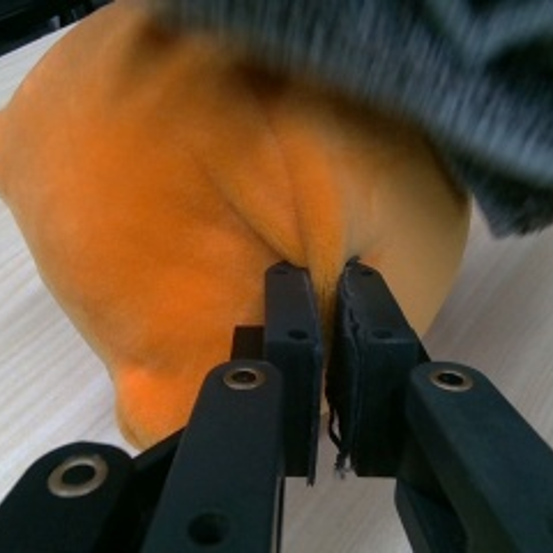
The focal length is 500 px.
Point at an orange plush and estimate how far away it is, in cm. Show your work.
Location: (183, 169)
Edge pixels: (48, 289), (368, 110)
Size in pixels = sqrt((368 - 48)^2 + (289 - 110)^2) = 367 px
Actual size: about 8.2 cm
Distance = focal length * actual size / size in pixels = 500 * 8.2 / 367 = 11.2 cm
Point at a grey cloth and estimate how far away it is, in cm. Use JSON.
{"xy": [540, 111], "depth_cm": 9.4}
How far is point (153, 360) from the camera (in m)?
0.10
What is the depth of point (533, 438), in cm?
5.9
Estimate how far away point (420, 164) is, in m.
0.11
